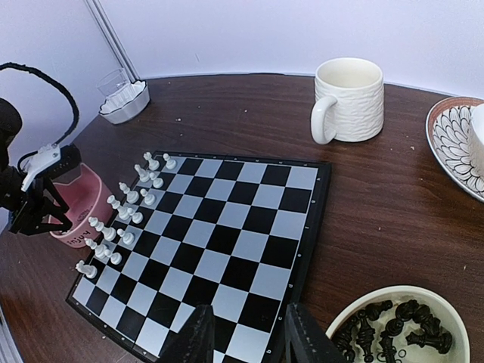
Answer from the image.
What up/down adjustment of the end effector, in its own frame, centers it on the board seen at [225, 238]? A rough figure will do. down by 3 in
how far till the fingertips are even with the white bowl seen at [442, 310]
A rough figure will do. approximately 1 in
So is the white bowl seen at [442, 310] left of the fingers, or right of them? right
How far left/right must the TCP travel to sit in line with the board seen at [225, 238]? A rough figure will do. left by 1 in
